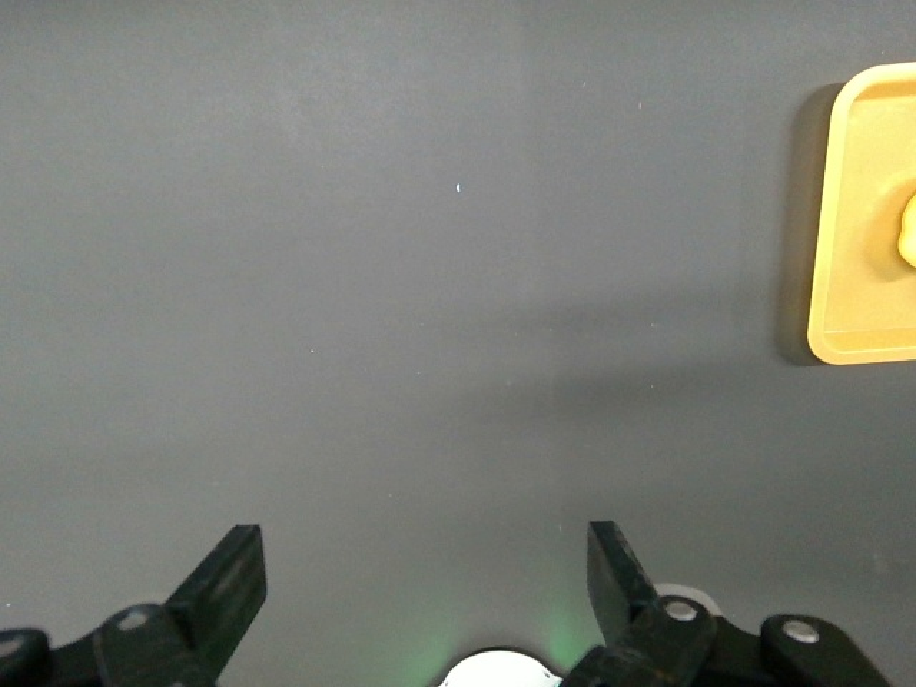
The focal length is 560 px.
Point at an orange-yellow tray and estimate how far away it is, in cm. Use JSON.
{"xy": [863, 294], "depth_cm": 54.0}
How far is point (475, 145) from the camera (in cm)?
50.9
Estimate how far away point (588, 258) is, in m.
0.538
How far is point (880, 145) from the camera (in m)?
0.500
